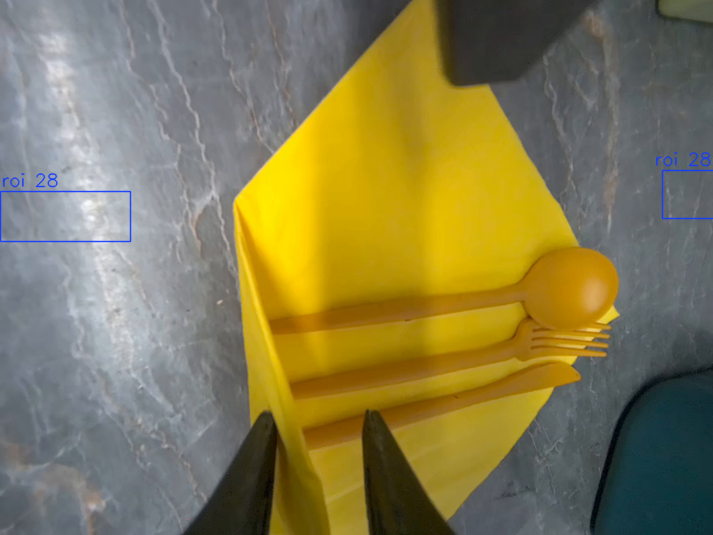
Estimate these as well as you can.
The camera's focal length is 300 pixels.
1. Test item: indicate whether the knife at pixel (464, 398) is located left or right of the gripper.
Right.
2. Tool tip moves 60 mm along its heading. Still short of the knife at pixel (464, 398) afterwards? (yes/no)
No.
